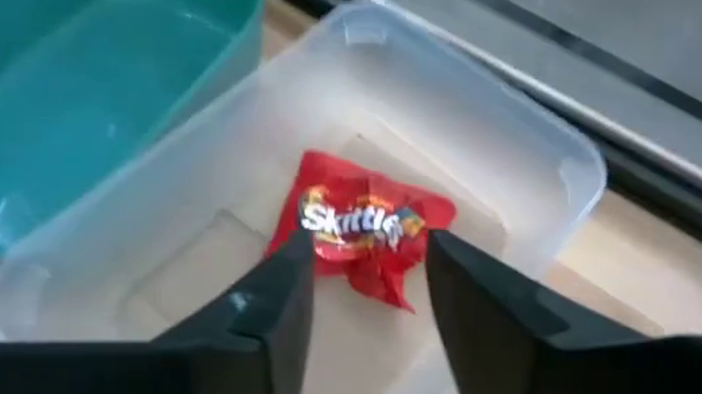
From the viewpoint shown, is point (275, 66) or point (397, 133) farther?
point (397, 133)

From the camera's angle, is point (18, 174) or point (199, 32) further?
point (199, 32)

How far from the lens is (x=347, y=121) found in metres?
0.237

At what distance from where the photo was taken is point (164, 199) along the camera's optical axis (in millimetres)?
171

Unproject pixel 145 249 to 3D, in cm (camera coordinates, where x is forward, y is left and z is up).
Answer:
(18.2, 8.6, -2.2)

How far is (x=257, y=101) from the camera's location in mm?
176

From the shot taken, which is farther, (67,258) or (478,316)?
(67,258)

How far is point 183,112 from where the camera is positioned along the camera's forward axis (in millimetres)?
181

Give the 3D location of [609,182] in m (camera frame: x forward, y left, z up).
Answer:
(0.225, -0.132, 0.008)

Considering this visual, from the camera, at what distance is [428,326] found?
0.644 ft

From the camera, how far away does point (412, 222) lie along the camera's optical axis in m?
0.200

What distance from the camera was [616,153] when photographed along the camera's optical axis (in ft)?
0.729

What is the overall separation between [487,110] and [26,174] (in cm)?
22.6

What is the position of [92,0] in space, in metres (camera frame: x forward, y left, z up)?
(0.252, 0.156, 0.118)

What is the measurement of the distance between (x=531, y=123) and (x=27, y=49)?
266 mm

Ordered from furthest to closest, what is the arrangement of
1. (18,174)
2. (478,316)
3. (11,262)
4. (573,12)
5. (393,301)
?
1. (573,12)
2. (18,174)
3. (393,301)
4. (11,262)
5. (478,316)

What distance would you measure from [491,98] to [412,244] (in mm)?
70

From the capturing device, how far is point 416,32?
183 millimetres

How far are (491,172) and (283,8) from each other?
6.45 inches

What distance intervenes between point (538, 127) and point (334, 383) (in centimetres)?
13.4

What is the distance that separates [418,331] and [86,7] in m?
0.261

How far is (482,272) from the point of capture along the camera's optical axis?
0.082 metres

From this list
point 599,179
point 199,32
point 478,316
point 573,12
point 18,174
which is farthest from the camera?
point 573,12
